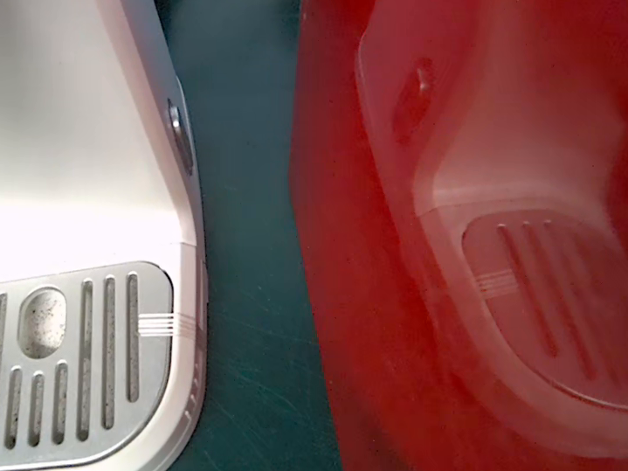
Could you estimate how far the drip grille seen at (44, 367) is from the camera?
Roughly 20.0 cm.
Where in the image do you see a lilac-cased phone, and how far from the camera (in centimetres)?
I don't see any lilac-cased phone in this image.
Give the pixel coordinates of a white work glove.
I can't see the white work glove here.
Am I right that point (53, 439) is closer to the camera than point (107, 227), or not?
Yes.
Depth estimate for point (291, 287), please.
Roughly 24.5 cm.
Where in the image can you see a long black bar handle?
I can't answer that: there isn't a long black bar handle in the photo.
